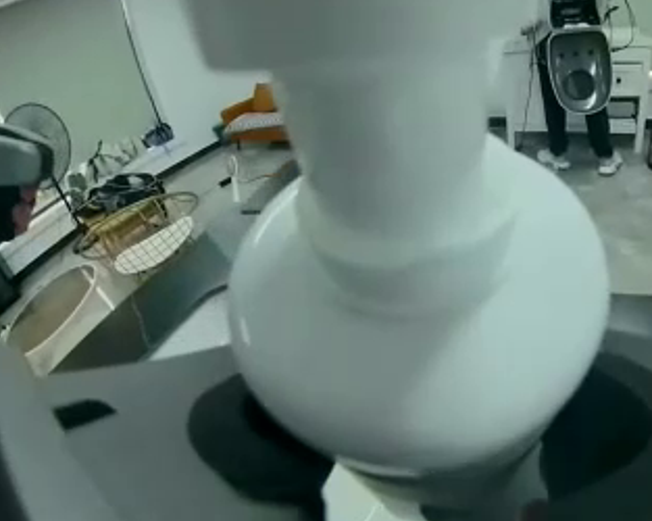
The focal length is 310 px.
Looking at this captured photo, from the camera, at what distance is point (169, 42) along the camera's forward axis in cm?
339.9

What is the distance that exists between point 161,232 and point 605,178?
2369 mm

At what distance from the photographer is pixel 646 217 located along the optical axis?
3.223 feet

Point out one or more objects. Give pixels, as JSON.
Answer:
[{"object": "white round-bodied bottle", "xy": [407, 242]}]

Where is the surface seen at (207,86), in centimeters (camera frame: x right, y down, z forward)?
(-170.6, -214.1, 389.6)

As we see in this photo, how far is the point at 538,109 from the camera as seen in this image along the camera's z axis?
5.084ft

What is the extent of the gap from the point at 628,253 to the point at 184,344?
1.515 metres

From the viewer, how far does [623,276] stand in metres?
0.901

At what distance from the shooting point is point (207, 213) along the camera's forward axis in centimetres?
273.0

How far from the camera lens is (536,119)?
1609 mm

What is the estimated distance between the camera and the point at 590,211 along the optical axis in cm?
118.7

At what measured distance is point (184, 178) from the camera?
3.714 metres

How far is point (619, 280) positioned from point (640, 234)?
12.88 inches

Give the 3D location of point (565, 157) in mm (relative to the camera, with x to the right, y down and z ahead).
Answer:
(1469, -590, 1494)
